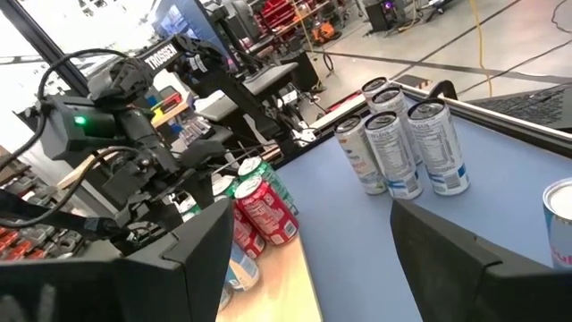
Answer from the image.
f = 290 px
Input: Sweeping a vertical line from the image's left edge toward its right, would it reach the blue can seen at (243, 273) before the silver can seen at (350, 130)?
Output: yes
Input: If the next step is backing off from the silver can seen at (350, 130), which way, right or left in the camera image, should the gripper head?
Output: left
